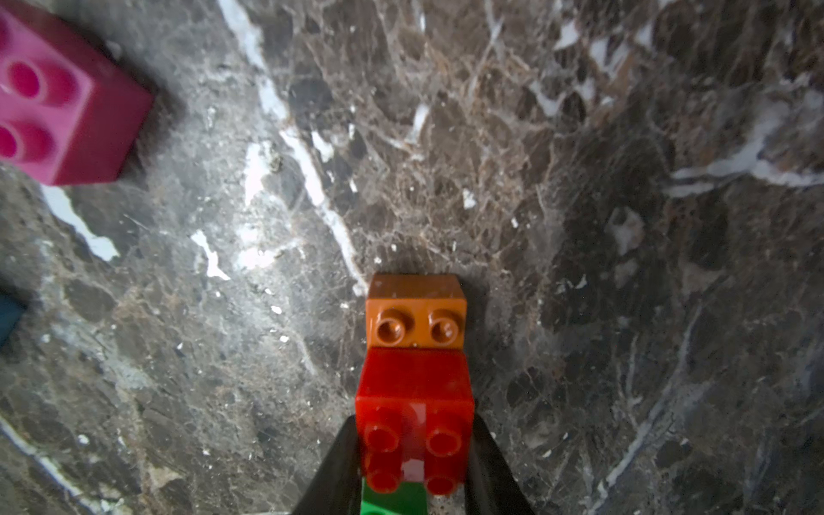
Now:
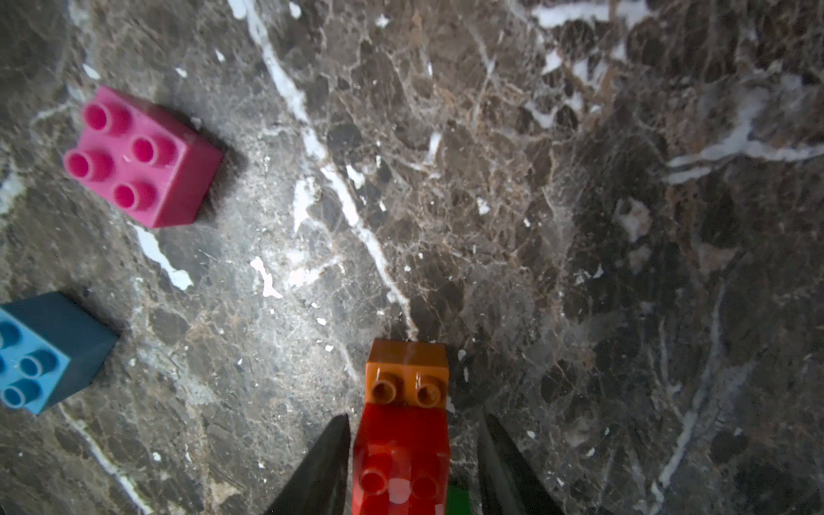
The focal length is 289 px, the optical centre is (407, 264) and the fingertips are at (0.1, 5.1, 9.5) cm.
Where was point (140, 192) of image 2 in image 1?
[26, 137]
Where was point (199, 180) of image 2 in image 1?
[120, 129]
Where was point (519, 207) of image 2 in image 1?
[509, 205]
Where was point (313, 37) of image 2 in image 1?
out of view
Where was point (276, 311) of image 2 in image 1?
[222, 294]
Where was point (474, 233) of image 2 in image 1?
[455, 228]
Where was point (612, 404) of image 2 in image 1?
[574, 411]
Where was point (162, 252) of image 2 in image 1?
[76, 213]
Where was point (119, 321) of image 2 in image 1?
[24, 290]
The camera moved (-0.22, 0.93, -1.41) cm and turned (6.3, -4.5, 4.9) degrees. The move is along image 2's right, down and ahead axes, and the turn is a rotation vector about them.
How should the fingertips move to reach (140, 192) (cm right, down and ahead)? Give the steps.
In image 1: (26, 137)
Lens distortion: small
Without the rotation = (26, 137) rotated by (-6.3, 4.5, -4.9) degrees = (86, 210)
Disparity in x = 86 - 140 = -54 px
Pixels from centre = 86 - 407 = -321 px
Depth = (focal length · move right - pixels from centre · move ahead) / disparity = (289 · (-0.22) - (-321) · (-1.41)) / (-54) = (-63.58 - 452.61) / (-54) = -516.19 / (-54) = 9.6 cm
Right of the camera ≈ -8.9 cm
Down from the camera ≈ -2.2 cm
From the fingertips = (right, down, depth) - fingertips = (-8.9, -2.2, 9.6) - (0.1, 5.1, 9.5) = (-9.0, -7.3, 0.1) cm
If I closed now, would that point be between the fingertips? no
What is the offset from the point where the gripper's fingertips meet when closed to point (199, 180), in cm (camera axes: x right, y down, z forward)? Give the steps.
In image 1: (120, 129)
Lens distortion: small
Without the rotation = (120, 129) rotated by (-6.3, 4.5, -4.9) degrees = (163, 195)
Disparity in x = 163 - 199 = -36 px
Pixels from centre = 163 - 407 = -244 px
Depth = (focal length · move right - pixels from centre · move ahead) / disparity = (289 · (-0.22) - (-244) · (-1.41)) / (-36) = (-63.58 - 344.04) / (-36) = -407.62 / (-36) = 11.3 cm
Right of the camera ≈ -8.2 cm
Down from the camera ≈ -3.1 cm
From the fingertips = (right, down, depth) - fingertips = (-8.2, -3.1, 11.3) - (0.1, 5.1, 9.5) = (-8.3, -8.2, 1.8) cm
If I closed now, would that point be between the fingertips? no
